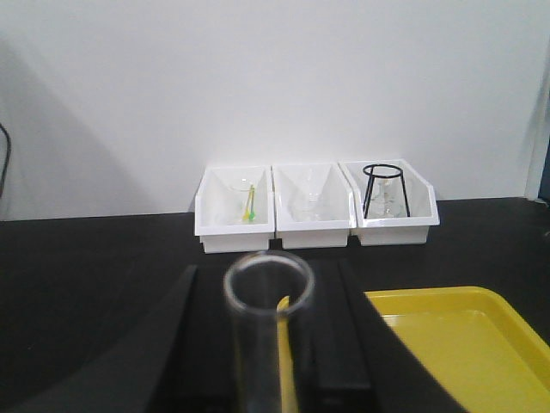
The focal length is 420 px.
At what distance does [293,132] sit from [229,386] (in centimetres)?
91.1

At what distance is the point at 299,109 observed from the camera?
3.116ft

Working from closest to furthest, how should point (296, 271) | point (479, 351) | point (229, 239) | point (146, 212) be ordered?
point (296, 271) < point (479, 351) < point (229, 239) < point (146, 212)

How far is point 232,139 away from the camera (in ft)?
3.175

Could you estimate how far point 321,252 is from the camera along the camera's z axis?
32.42 inches

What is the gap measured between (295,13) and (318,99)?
184 mm

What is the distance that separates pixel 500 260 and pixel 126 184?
0.796 meters

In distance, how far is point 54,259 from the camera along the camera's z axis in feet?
2.744

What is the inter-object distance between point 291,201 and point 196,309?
0.911 m

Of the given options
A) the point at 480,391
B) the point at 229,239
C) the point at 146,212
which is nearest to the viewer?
the point at 480,391

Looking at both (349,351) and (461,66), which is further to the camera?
(461,66)

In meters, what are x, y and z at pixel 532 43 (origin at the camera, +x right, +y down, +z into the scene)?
(0.570, -0.311, 0.917)

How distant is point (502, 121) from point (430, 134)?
16.4 cm

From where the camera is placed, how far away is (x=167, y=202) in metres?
1.017

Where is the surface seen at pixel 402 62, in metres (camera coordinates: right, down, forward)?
(0.294, -0.272, 0.922)

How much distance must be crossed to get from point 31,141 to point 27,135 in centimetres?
1.5

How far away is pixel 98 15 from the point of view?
86.2 centimetres

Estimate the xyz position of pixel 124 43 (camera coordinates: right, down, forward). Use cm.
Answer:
(-29.4, -30.0, 88.4)

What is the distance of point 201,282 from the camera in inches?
4.26

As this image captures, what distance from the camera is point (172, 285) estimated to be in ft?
2.429

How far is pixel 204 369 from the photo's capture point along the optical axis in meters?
0.079

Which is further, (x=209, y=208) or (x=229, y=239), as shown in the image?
(x=209, y=208)

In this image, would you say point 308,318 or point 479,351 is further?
point 479,351
